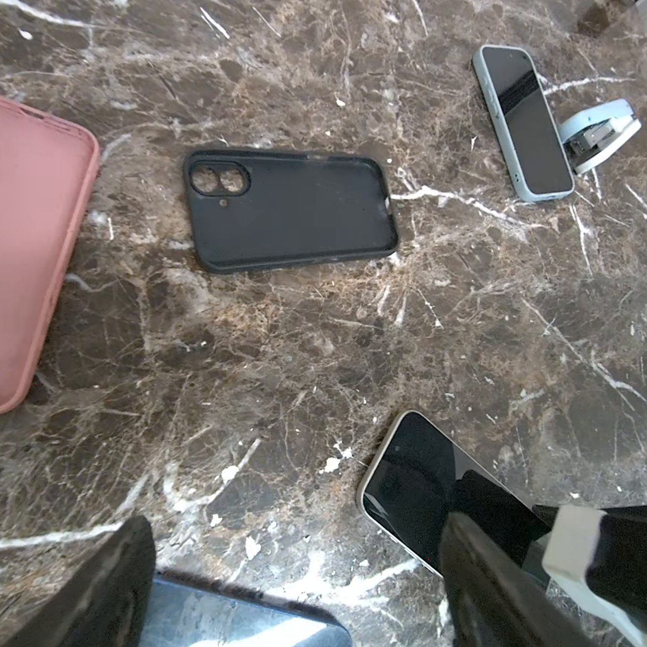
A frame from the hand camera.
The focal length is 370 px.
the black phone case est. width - 7.6 centimeters.
